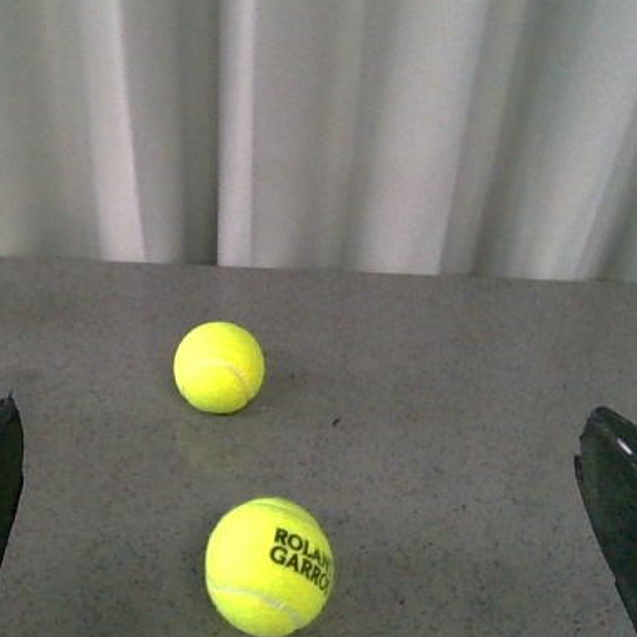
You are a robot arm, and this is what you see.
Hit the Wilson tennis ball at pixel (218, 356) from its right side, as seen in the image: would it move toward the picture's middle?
no
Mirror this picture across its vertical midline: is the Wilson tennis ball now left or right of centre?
right
